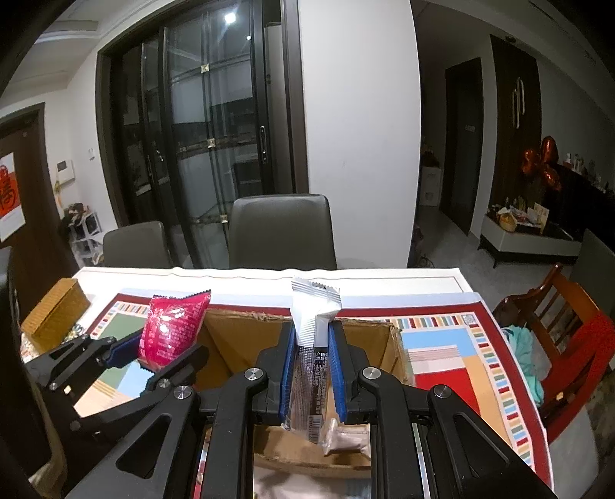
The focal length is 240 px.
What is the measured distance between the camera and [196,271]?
621mm

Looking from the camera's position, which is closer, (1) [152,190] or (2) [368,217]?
(2) [368,217]

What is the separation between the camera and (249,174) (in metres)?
1.315

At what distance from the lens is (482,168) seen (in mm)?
1825

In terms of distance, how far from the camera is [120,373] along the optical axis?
0.316 m

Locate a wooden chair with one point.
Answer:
(565,319)

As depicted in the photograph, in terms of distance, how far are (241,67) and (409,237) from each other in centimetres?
140.2

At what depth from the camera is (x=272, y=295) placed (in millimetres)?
519

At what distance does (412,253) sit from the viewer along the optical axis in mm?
1952

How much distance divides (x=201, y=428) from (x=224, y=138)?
1465 mm

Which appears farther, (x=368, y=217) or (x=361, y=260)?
(x=361, y=260)

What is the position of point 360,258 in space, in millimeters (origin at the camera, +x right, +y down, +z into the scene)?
(299, -39, 1413)

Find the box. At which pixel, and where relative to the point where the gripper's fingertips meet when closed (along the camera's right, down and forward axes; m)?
(246, 338), offset (-0.080, 0.054, 0.145)

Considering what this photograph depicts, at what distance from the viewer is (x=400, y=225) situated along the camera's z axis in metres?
1.277

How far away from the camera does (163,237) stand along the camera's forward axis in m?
0.721

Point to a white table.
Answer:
(384, 280)

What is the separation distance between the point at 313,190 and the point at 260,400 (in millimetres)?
1232

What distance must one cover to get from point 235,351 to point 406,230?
1226 millimetres

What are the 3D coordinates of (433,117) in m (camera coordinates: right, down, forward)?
(1.769, -2.131, 2.614)

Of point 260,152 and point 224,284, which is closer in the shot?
point 224,284
